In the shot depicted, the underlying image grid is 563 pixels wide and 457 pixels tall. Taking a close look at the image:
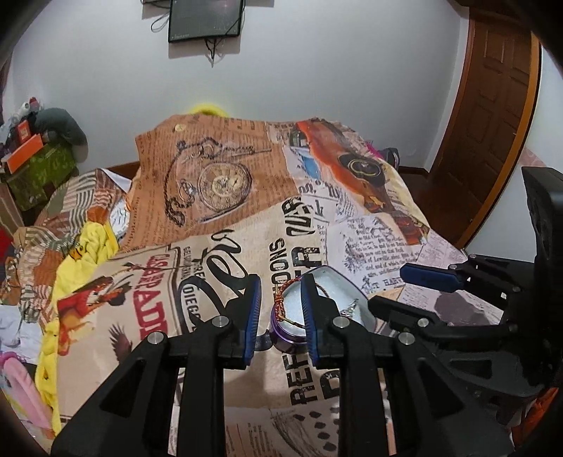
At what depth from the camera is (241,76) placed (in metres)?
1.030

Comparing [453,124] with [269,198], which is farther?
[453,124]

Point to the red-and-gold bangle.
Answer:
[280,304]

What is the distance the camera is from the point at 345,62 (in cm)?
106.6

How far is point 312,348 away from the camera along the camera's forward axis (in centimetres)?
6.9

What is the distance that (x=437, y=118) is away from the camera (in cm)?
147.5

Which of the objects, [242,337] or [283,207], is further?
[283,207]

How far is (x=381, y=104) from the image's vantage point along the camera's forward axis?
132.7 centimetres

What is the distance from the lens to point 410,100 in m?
1.322

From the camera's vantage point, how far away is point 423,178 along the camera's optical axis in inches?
72.05

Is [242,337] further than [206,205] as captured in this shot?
No

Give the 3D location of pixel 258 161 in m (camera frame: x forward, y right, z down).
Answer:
(0.500, -0.057, -0.155)

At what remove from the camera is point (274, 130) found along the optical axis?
0.703 metres

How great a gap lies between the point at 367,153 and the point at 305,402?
69.1cm

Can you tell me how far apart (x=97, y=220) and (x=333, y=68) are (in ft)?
4.868

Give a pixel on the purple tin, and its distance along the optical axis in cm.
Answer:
(283, 336), 16.9 cm

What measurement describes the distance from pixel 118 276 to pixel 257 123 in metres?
0.646

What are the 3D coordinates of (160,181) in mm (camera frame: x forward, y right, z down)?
(452, -291, -107)

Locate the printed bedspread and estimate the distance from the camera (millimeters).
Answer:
[218,218], 442 millimeters

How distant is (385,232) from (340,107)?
4.318 ft
